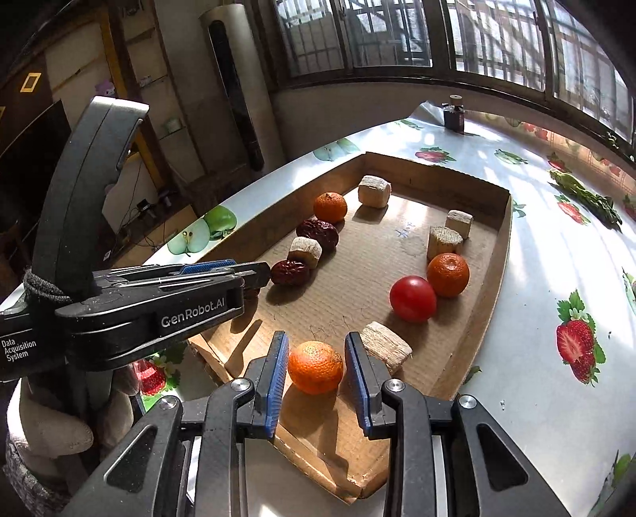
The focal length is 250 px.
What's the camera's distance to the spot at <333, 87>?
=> 124.6 centimeters
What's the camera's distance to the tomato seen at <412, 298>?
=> 14.4 centimeters
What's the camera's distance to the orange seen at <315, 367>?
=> 11.7 centimeters
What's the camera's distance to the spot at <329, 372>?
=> 11.7 centimeters
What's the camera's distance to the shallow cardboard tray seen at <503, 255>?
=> 14.3 centimeters
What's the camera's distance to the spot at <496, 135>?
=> 42.0 centimeters
